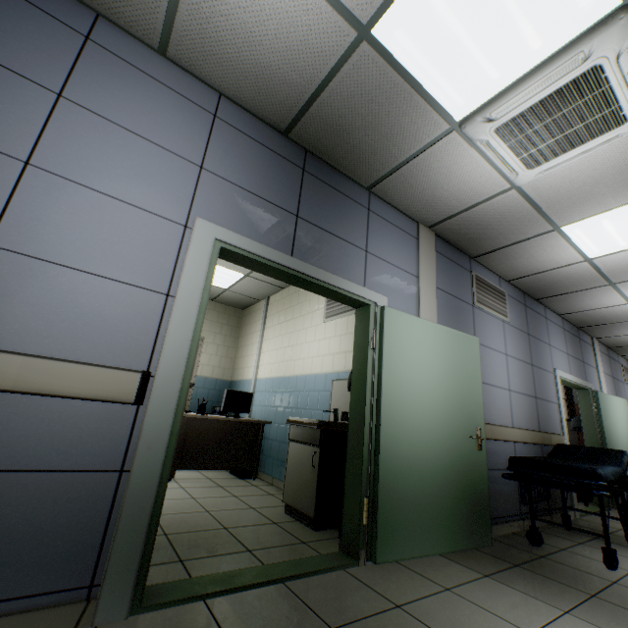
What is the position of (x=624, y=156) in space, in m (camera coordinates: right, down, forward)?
(2.56, -1.30, 2.58)

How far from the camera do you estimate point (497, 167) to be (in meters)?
2.79

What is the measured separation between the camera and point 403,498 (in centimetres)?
255

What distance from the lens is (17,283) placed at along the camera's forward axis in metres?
1.53

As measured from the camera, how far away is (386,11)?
1.85 m

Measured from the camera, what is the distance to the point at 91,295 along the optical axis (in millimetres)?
1698

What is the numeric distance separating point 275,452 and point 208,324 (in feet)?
11.3

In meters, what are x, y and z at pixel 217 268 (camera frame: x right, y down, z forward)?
(-1.69, -0.80, 5.48)

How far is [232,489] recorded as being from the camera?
414 centimetres

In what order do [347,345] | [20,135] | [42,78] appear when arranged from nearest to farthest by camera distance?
[20,135] → [42,78] → [347,345]

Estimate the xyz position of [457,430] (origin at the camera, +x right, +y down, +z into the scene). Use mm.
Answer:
(1401, 1133, 3061)

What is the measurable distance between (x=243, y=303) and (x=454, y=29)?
5.99m

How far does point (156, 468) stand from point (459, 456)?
2.64 m

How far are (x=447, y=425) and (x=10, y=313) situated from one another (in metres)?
3.30

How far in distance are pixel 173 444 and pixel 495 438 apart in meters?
3.57

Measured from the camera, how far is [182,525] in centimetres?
272

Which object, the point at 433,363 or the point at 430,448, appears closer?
the point at 430,448

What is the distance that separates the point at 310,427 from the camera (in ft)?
10.6

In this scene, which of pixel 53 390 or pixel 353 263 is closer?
pixel 53 390

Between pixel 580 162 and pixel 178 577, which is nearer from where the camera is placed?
pixel 178 577

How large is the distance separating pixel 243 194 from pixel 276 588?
2633 millimetres

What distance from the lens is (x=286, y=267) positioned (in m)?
2.47

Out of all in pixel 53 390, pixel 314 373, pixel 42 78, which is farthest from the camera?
pixel 314 373
